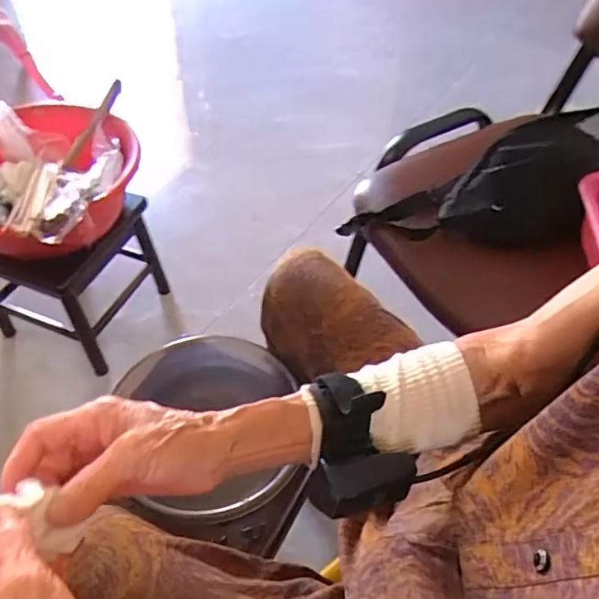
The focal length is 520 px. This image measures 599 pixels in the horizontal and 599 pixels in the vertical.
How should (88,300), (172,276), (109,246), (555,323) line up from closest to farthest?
(555,323), (109,246), (88,300), (172,276)

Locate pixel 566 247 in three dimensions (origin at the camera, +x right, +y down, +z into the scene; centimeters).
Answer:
(33.7, -6.3, 68.9)

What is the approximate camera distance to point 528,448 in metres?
0.29

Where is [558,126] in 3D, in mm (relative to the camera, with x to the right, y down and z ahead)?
(296, -195, 635)

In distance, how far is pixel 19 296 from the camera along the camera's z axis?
0.98m

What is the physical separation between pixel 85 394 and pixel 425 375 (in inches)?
37.28

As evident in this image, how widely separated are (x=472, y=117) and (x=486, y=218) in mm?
295

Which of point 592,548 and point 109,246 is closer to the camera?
point 592,548

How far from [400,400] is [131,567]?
24.9 cm

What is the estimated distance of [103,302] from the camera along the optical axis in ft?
3.94

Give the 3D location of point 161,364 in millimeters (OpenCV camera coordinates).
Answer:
(-183, 87, 668)

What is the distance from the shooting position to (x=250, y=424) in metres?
0.31

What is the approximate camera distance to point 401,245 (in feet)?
2.20

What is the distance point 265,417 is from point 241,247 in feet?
3.44

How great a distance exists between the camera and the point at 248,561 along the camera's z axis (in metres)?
0.49

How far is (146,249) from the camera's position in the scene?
108.9 centimetres

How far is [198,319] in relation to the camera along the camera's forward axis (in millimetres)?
1155

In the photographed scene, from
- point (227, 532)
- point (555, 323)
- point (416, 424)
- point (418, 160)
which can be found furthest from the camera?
point (418, 160)

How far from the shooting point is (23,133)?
0.92 meters

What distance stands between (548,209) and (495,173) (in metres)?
0.09

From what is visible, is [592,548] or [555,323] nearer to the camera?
[592,548]

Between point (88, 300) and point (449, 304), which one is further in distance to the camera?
point (88, 300)

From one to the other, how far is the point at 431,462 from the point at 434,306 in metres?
0.33
